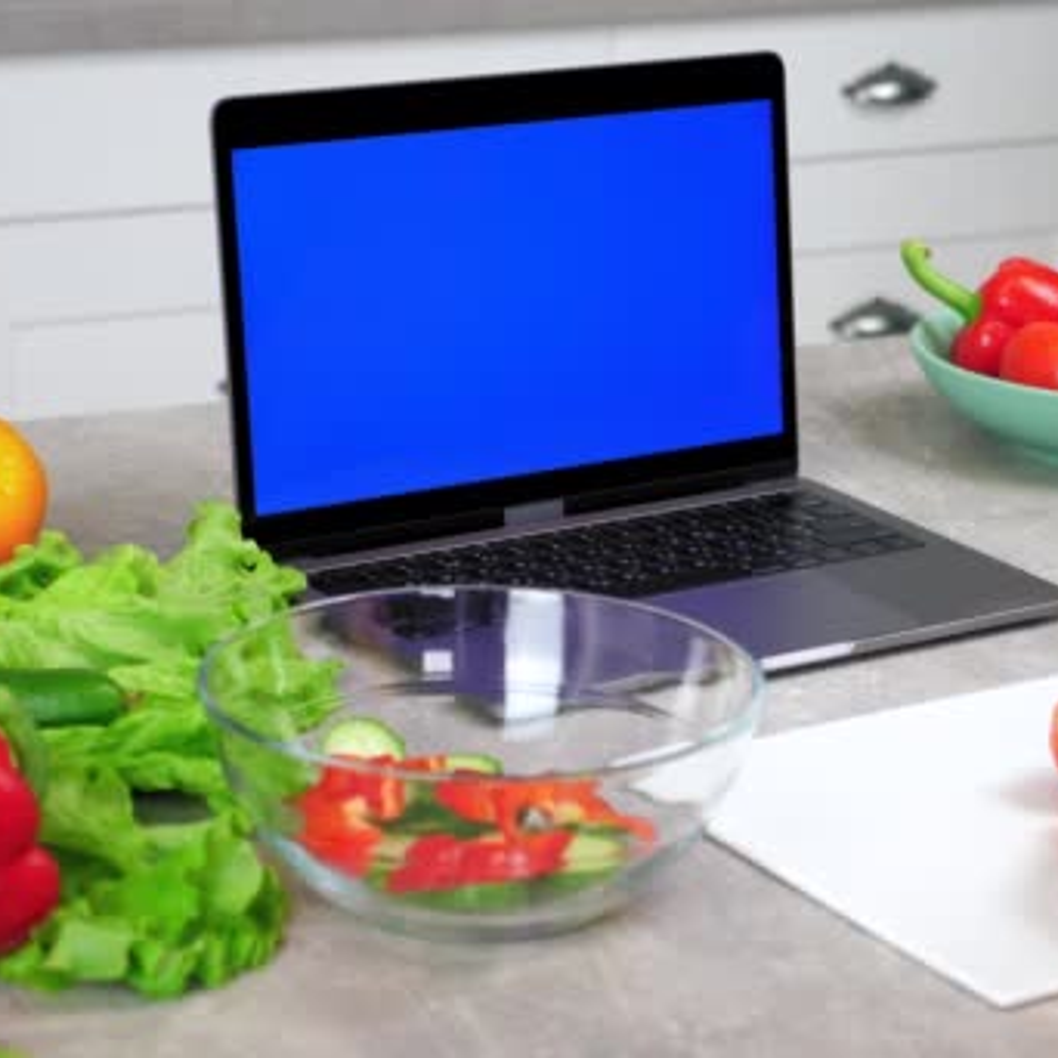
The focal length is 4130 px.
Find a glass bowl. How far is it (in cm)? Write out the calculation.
Pixel: (477, 750)
Opposite edges: (224, 750), (744, 750)
Size in the image = 744 - 224 = 520 px
True size: about 19.4 cm
Distance from the camera = focal length * true size / size in the image = 4130 * 19.4 / 520 = 154.1 cm
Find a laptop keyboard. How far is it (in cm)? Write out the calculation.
Pixel: (651, 549)
Opposite edges: (310, 580), (911, 536)
Size in the image = sqrt((911 - 310)^2 + (580 - 536)^2) = 603 px
True size: about 26.5 cm
Distance from the camera = focal length * true size / size in the image = 4130 * 26.5 / 603 = 181.5 cm
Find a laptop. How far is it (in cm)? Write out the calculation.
Pixel: (558, 357)
Opposite edges: (218, 159), (1053, 617)
Size in the image = sqrt((1053 - 218)^2 + (617 - 159)^2) = 952 px
True size: about 42.2 cm
Distance from the camera = focal length * true size / size in the image = 4130 * 42.2 / 952 = 183.1 cm
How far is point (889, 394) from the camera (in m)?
2.11
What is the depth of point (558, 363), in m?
1.86
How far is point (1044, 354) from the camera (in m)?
1.95
